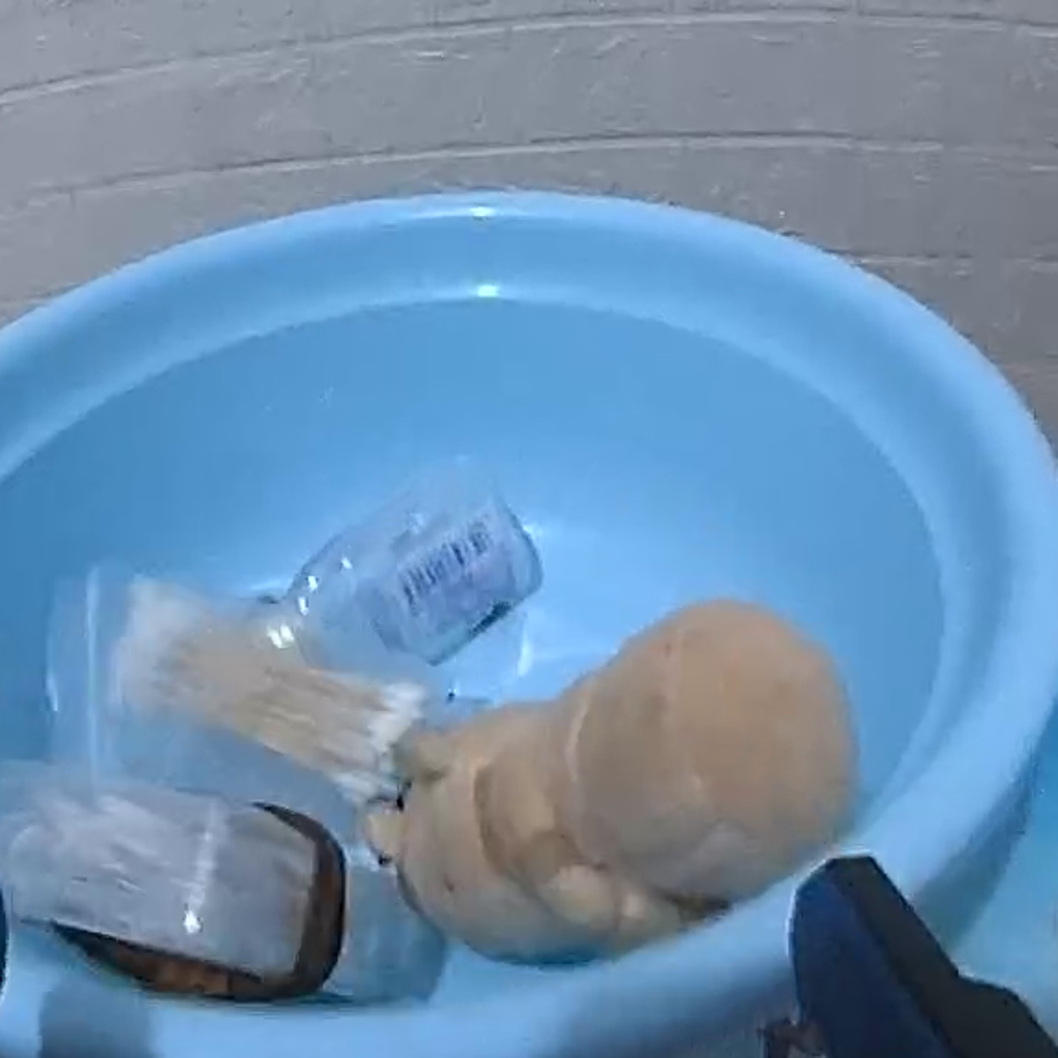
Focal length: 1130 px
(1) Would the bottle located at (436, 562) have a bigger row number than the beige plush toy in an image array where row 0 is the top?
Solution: No.
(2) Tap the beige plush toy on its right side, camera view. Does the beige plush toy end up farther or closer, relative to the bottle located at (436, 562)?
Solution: Closer.
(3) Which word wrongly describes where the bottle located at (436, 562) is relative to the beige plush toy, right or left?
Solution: Right.
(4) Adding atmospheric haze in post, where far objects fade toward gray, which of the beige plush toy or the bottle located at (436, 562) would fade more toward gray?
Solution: The bottle.
